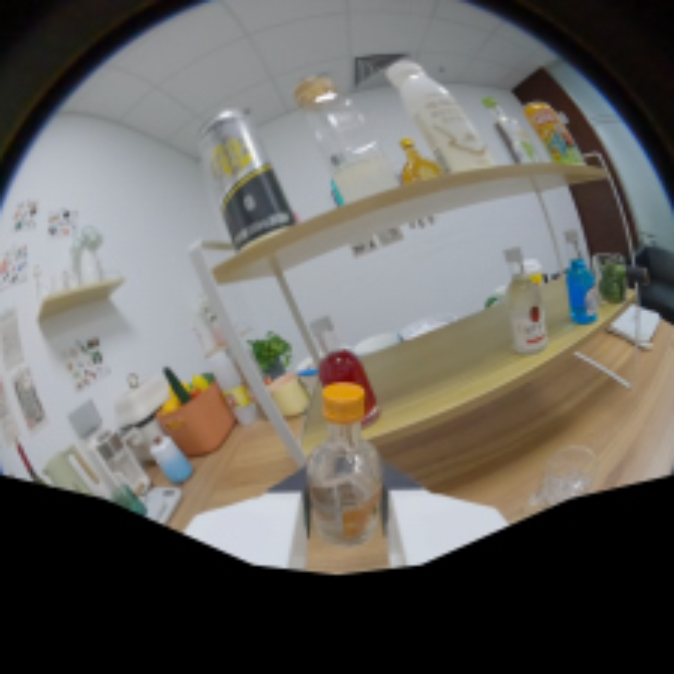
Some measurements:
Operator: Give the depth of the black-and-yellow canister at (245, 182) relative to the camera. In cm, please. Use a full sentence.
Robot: The black-and-yellow canister at (245, 182) is at a depth of 16.3 cm.
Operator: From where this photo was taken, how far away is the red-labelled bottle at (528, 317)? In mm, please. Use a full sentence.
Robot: The estimated depth of the red-labelled bottle at (528, 317) from the camera is 187 mm.
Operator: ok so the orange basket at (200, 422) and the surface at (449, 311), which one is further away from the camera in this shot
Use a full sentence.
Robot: Of the pair the orange basket at (200, 422) and the surface at (449, 311), the one farther out is the surface at (449, 311).
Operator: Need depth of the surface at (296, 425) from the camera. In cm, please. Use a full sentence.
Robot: The distance between the lens and the surface at (296, 425) is 60.3 cm.
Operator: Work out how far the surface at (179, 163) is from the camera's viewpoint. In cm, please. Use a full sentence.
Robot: The surface at (179, 163) sits 142.0 cm from the camera.
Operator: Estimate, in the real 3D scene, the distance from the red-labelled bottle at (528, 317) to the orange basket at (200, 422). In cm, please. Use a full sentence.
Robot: Going straight from the red-labelled bottle at (528, 317) to the orange basket at (200, 422) covers 68.6 cm.
